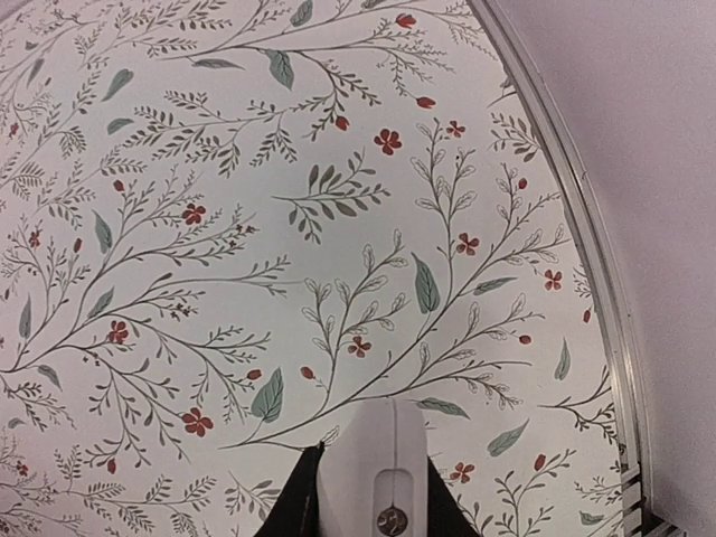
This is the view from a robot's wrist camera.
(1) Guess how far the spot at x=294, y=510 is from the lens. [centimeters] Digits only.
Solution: 6.4
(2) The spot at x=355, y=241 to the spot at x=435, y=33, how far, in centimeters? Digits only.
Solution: 16.8
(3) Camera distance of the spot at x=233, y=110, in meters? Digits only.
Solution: 0.226
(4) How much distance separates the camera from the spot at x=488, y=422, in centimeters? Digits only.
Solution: 21.0
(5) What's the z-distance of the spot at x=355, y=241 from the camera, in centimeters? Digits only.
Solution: 21.9
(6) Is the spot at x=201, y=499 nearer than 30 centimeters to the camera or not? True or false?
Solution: true
